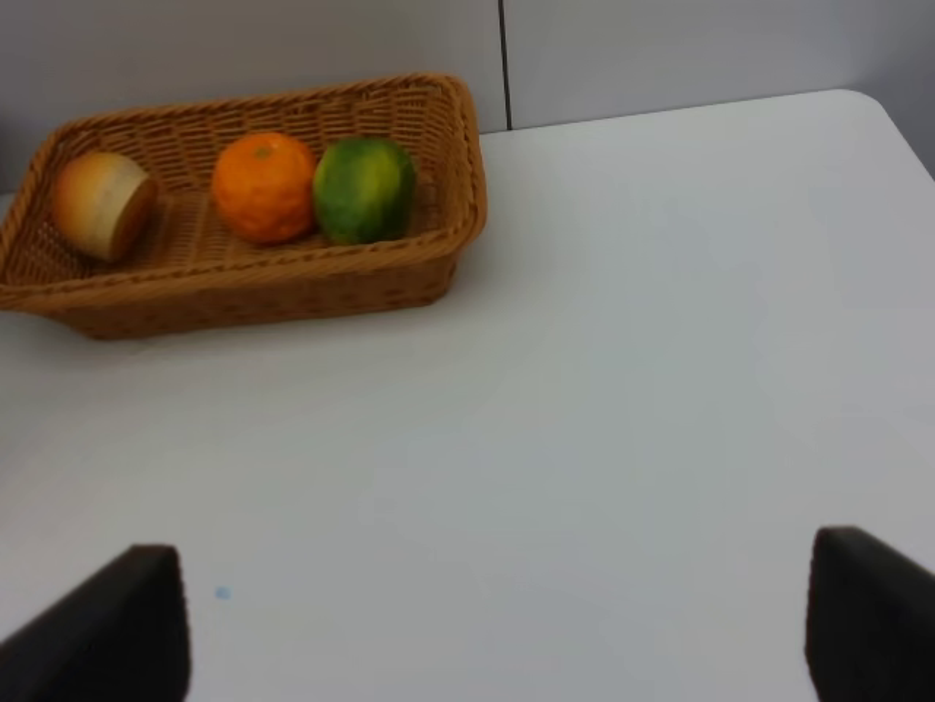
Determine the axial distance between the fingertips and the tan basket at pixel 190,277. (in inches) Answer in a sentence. Along the tool axis, the tan basket at pixel 190,277 sits beyond the tool tip by 15.1 in.
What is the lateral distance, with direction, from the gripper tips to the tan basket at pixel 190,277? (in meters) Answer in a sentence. The sideways correction needed to align the end effector with the tan basket at pixel 190,277 is 0.160 m left.
